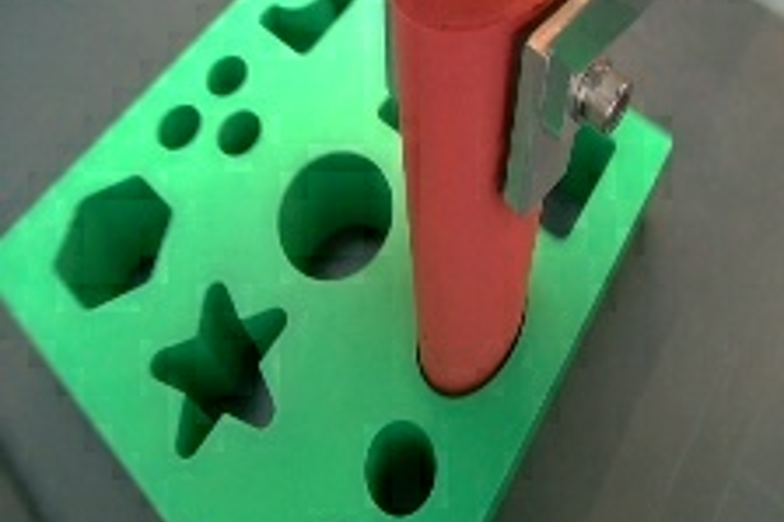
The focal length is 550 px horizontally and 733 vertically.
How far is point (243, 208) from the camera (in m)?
0.252
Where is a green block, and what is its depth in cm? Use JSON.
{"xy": [278, 411], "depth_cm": 21.4}
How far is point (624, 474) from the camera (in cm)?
24.9
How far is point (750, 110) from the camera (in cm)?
33.0
